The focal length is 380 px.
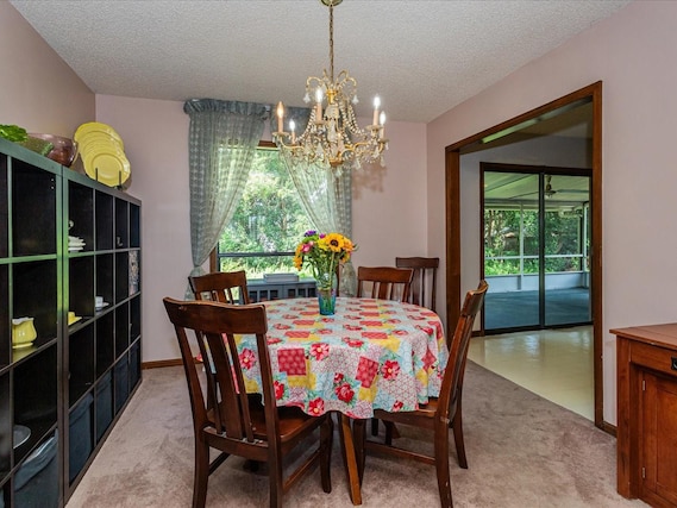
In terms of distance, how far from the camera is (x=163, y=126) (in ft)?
12.2

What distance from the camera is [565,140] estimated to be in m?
4.99

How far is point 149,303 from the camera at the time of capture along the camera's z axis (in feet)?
12.1

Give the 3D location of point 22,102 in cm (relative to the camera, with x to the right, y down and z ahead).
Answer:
(-191, -91, 231)

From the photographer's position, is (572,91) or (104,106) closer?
(572,91)

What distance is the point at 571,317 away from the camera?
5280mm

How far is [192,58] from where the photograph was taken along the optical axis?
288cm

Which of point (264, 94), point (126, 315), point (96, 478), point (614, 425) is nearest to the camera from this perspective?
point (96, 478)

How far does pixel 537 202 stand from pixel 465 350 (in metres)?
4.09

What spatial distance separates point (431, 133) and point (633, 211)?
252 cm

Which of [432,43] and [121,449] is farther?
[432,43]

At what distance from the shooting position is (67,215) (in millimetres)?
1804

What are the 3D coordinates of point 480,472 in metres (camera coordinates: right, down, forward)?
(0.73, 1.13, 1.96)

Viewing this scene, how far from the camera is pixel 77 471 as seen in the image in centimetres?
195

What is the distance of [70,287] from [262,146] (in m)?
2.30

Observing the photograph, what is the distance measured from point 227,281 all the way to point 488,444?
1.91 m

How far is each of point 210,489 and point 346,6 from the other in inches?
107

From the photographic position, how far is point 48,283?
1.72 m

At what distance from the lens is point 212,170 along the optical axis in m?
3.74

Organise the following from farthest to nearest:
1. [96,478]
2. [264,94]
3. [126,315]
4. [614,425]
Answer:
[264,94] > [126,315] > [614,425] > [96,478]

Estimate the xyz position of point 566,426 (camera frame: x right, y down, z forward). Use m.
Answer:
(1.49, 1.12, 2.45)

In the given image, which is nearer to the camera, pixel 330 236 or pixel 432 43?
pixel 330 236

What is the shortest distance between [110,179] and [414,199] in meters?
3.06
